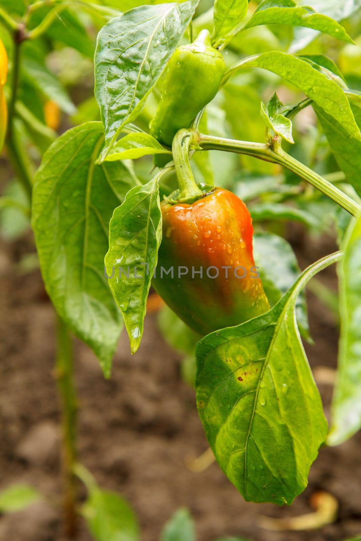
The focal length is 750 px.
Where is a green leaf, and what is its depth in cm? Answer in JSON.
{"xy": [79, 235], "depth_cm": 48.6}
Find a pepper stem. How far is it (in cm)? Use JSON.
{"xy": [184, 163], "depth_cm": 41.1}
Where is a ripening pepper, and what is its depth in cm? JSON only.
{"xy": [217, 259], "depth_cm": 41.2}
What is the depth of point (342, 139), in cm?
44.1
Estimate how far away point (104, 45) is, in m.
0.391
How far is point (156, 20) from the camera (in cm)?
40.2
